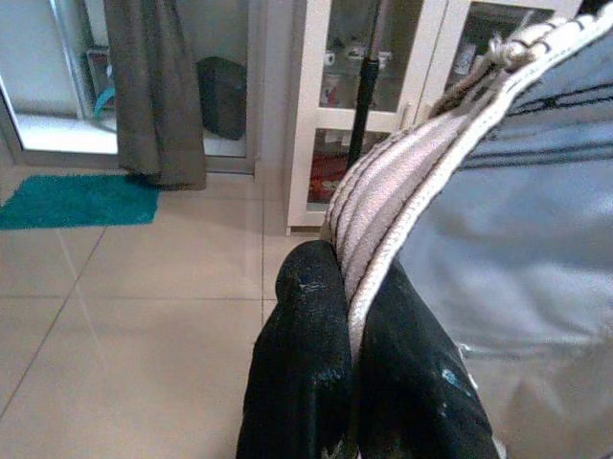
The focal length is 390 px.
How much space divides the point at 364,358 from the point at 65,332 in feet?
3.610

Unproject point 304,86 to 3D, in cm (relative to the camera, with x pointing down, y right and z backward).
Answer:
(-37.9, -1.5, -102.7)

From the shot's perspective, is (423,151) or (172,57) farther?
(172,57)

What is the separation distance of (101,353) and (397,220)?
3.401ft

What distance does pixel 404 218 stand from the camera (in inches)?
2.65

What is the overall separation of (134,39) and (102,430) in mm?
994

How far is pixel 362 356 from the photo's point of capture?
0.063m

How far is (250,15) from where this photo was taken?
4.190 ft

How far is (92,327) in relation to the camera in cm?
97.1

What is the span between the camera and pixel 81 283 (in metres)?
1.065

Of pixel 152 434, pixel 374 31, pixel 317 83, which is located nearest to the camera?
pixel 374 31

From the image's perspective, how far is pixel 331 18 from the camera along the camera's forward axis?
38.60 inches

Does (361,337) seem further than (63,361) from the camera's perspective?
No

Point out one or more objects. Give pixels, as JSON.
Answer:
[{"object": "band", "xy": [383, 230]}]

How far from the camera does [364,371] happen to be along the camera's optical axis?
2.46 inches

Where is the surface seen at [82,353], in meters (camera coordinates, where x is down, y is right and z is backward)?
(0.289, -0.533, -0.920)

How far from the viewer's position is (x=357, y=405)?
6.4cm

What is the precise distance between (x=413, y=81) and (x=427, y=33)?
119 millimetres
